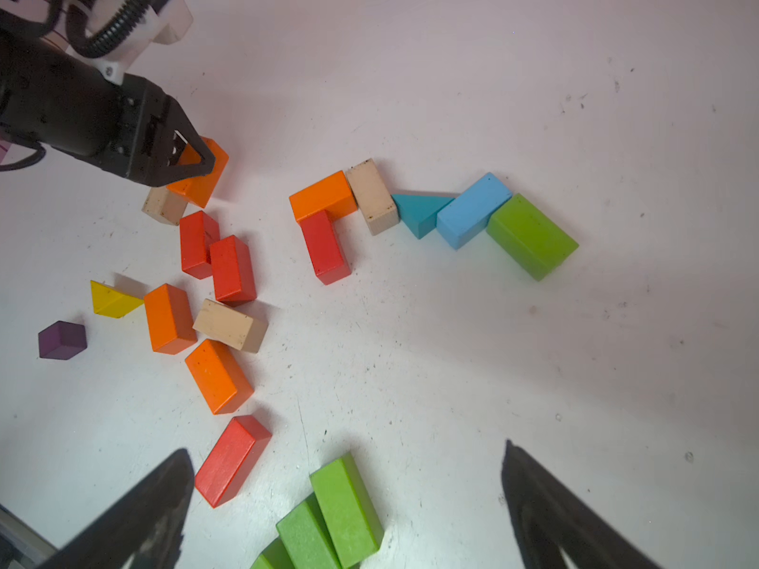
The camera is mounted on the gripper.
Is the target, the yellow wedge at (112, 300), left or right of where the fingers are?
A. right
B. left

B

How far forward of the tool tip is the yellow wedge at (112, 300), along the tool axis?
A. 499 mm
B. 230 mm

B

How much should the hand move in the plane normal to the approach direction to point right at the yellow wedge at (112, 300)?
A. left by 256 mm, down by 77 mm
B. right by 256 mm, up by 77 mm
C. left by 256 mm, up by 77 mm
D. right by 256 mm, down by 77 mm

A

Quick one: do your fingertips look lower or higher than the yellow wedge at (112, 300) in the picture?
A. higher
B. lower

B

